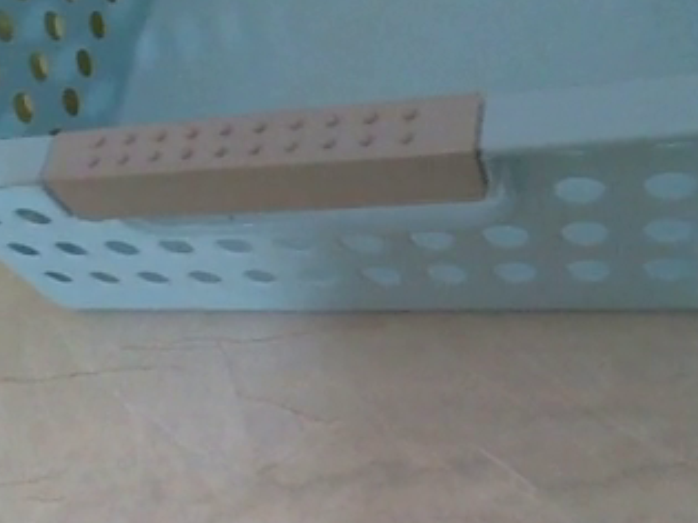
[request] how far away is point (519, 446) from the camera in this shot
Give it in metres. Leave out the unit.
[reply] 0.192
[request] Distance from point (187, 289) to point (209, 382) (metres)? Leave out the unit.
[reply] 0.025
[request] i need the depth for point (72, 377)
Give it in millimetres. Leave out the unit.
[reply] 236
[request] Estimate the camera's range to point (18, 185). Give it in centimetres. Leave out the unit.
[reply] 15.9
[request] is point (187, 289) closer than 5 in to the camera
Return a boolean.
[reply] False
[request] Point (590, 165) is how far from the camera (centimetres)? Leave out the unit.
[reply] 14.7
